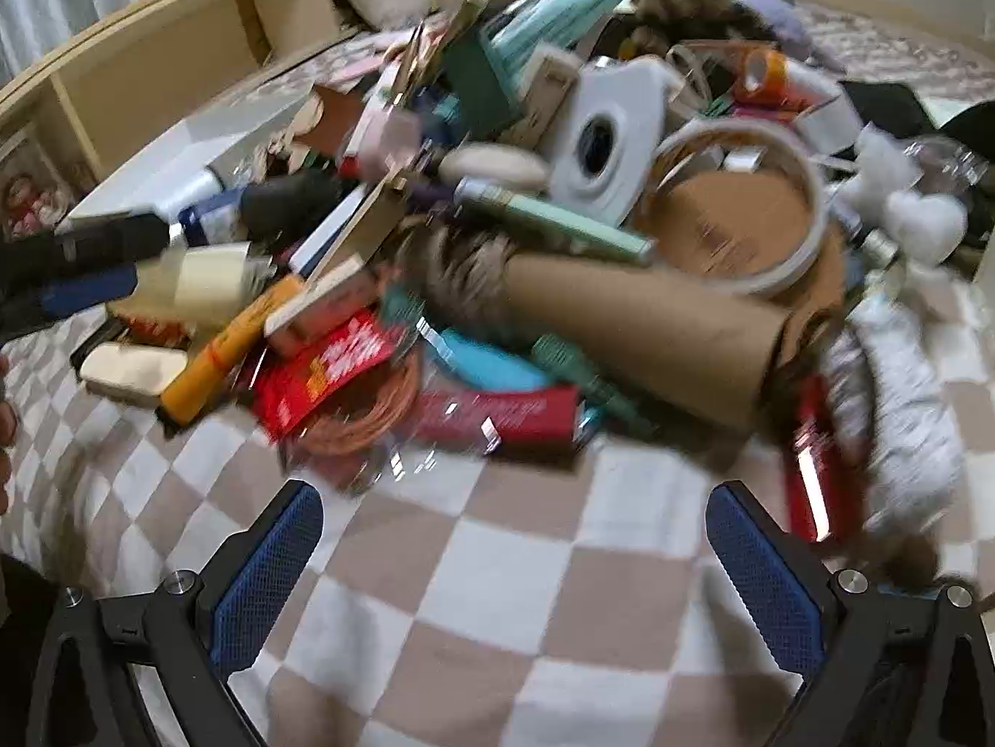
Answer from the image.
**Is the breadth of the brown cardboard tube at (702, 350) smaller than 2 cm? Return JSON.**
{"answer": false}

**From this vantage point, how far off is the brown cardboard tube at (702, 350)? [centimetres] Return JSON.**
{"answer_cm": 12.5}

